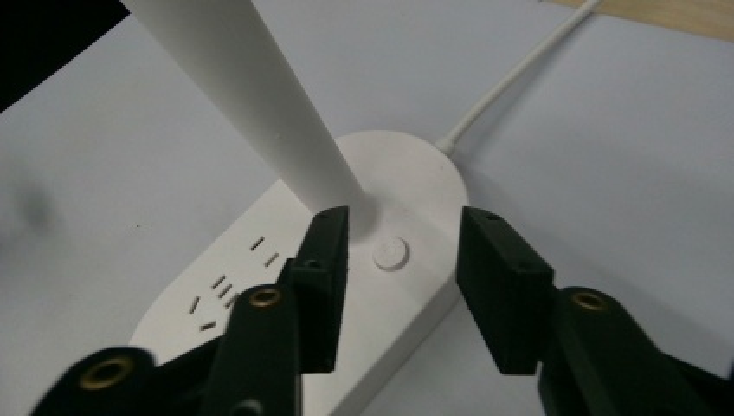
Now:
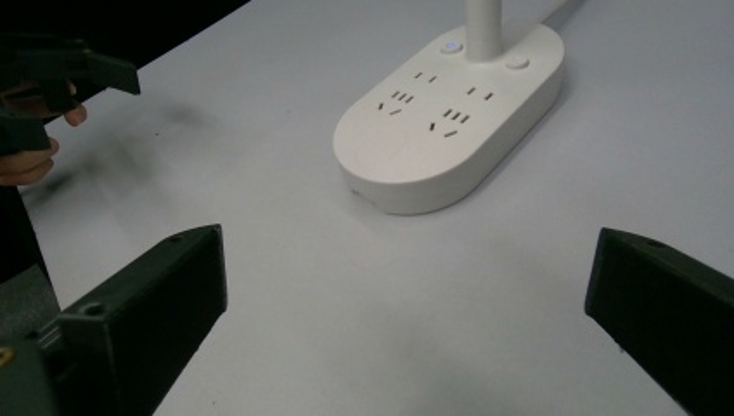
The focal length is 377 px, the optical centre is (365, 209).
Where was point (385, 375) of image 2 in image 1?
out of view
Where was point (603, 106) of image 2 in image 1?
hidden
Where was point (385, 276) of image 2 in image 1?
out of view
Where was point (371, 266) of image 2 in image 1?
out of view
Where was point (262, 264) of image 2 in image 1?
out of view
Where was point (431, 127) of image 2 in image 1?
hidden
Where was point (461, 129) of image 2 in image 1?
hidden
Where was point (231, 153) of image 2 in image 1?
[61, 292]
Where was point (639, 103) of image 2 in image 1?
hidden
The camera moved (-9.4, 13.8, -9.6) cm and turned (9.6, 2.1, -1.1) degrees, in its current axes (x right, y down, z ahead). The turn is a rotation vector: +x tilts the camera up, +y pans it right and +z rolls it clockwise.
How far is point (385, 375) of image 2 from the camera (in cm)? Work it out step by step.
Same point in image 1: out of view, so can't triangulate
Depth ≈ 17.7 cm
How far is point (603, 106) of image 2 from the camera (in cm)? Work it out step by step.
Same point in image 1: hidden, so can't triangulate
Depth ≈ 24.0 cm
